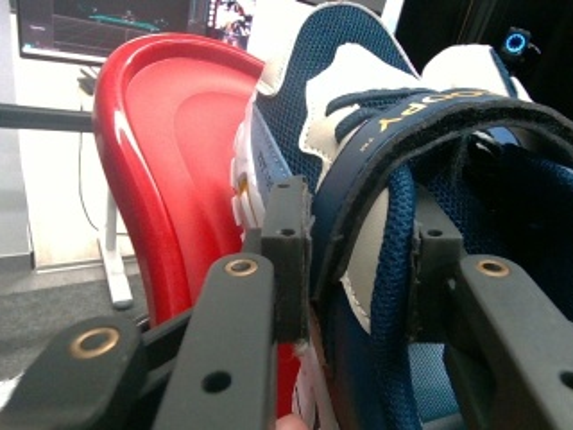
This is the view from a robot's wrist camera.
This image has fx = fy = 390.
What's nearer the camera in this picture, the navy sneaker @ x=441, y=180 or the red tray @ x=169, y=153?
[A] the navy sneaker [B] the red tray
A
What's nearer the camera in this picture, the point at x=188, y=199 or the point at x=151, y=72?
[A] the point at x=151, y=72 [B] the point at x=188, y=199
B
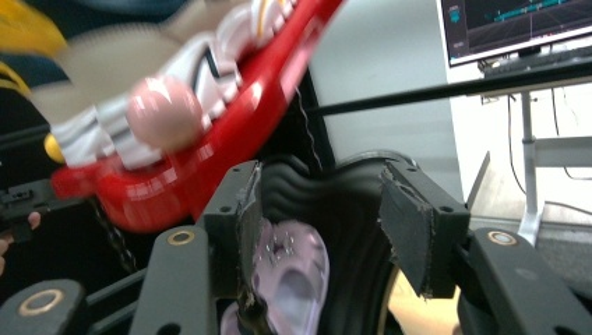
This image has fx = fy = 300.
What's nearer the camera in this picture, the point at x=299, y=183 or the monitor @ x=518, y=23?
[A] the monitor @ x=518, y=23 [B] the point at x=299, y=183
B
What's nearer the camera in this picture, the point at x=520, y=46 or the point at x=489, y=83?
[A] the point at x=489, y=83 [B] the point at x=520, y=46
A
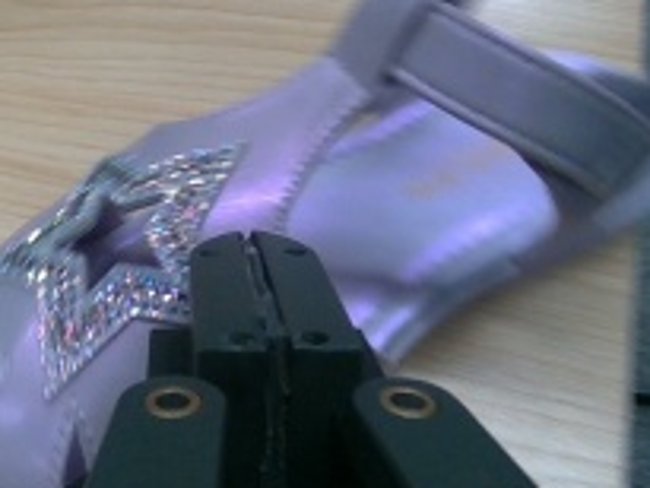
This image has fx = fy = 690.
What's nearer the camera in this picture, the point at x=274, y=413 or the point at x=353, y=277?
[A] the point at x=353, y=277 [B] the point at x=274, y=413
B
What's nearer the camera in this picture, the point at x=480, y=372 or the point at x=302, y=270?
[A] the point at x=480, y=372 [B] the point at x=302, y=270
B
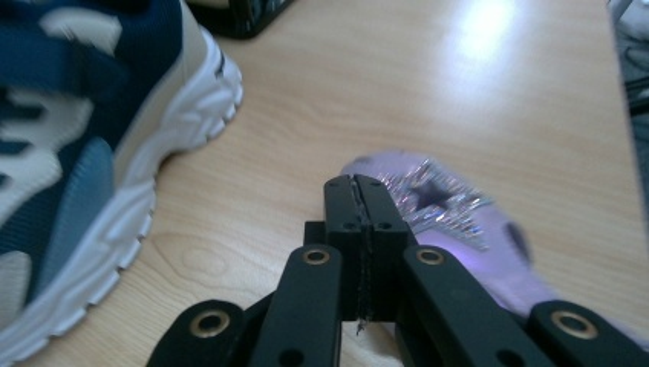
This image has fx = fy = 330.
What's nearer the camera in this picture, the point at x=117, y=213 or the pale wooden desk @ x=490, y=84?
[A] the pale wooden desk @ x=490, y=84 [B] the point at x=117, y=213
B
What's nearer the camera in this picture, the point at x=63, y=75 or the point at x=388, y=146?
[A] the point at x=63, y=75 [B] the point at x=388, y=146
A
